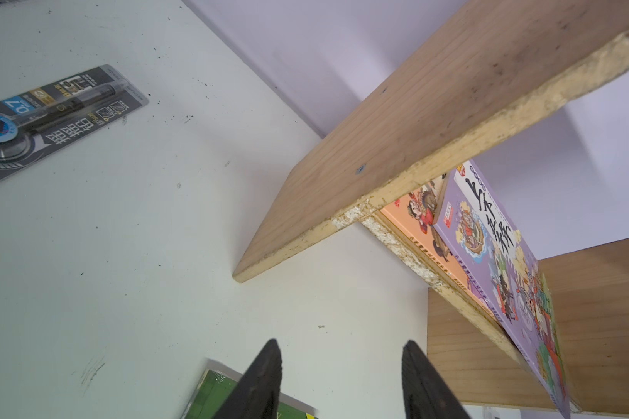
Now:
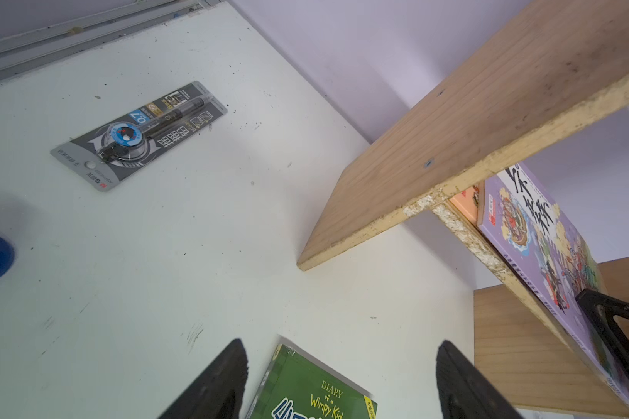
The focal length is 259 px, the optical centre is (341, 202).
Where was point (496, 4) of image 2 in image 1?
[445, 0]
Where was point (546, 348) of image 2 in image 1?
[491, 345]
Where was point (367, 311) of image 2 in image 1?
[314, 321]
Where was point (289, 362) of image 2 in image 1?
[217, 389]
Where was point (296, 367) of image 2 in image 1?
[225, 393]
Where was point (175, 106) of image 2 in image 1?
[74, 94]
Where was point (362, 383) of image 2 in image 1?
[305, 399]
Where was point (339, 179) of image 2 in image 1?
[286, 179]
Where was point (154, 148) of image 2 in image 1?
[41, 145]
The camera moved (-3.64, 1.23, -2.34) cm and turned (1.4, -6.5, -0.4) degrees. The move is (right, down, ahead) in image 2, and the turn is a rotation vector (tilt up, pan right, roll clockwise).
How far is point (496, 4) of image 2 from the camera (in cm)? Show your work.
Same point in image 1: (445, 0)
Lens distortion: small, but non-square pixels can throw off triangulation
Estimated depth ~ 37.3 cm
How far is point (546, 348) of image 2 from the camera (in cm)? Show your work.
Same point in image 1: (491, 345)
Lens distortion: small, but non-square pixels can throw off triangulation
Estimated depth ~ 40.9 cm
